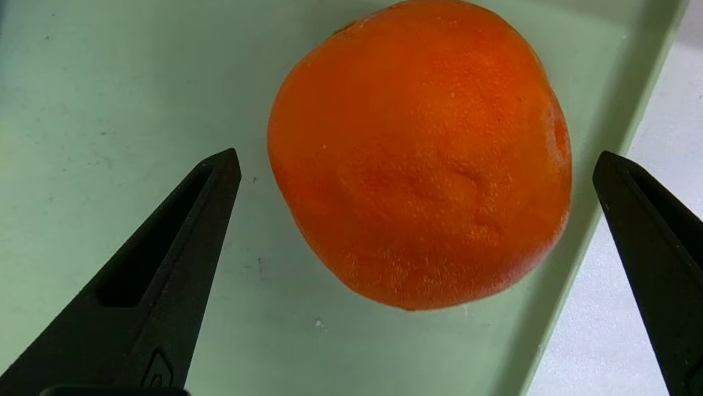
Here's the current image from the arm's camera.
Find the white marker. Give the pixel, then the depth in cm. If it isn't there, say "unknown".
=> unknown
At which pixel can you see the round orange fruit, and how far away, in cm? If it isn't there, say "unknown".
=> (419, 155), 9.4 cm
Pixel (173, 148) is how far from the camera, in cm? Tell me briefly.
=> Pixel (173, 148) sits about 16.3 cm away.
